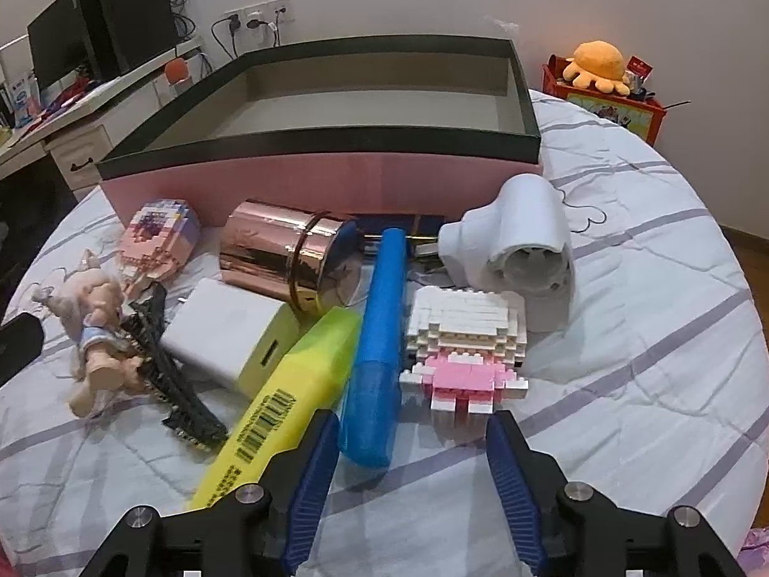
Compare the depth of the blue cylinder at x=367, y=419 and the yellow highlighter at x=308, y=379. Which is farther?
the yellow highlighter
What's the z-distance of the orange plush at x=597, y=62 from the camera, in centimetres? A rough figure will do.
Roughly 74 centimetres from the viewpoint.
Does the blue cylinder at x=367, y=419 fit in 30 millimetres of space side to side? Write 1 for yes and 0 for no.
1
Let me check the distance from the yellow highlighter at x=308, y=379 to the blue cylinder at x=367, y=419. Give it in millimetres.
That's roughly 32 millimetres.
